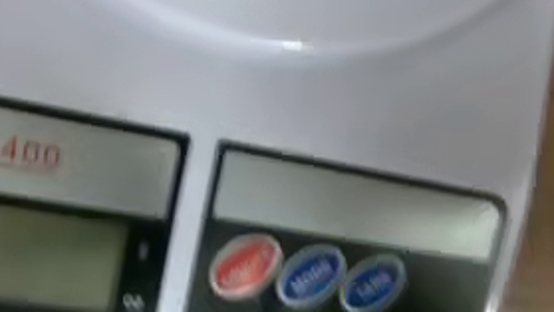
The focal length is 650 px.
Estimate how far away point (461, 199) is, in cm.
14.3
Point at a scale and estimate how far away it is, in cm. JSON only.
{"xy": [147, 84], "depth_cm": 12.2}
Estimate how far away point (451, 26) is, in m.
0.129
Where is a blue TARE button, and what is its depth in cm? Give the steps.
Location: (310, 277)
Endpoints: (283, 299), (340, 253)
Span in pixels = sqrt((340 - 283)^2 + (299 - 253)^2) = 73 px
Real span: about 1.6 cm
Depth = focal length * real span / span in pixels = 650 * 1.6 / 73 = 14.2 cm
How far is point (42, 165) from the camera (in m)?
0.119
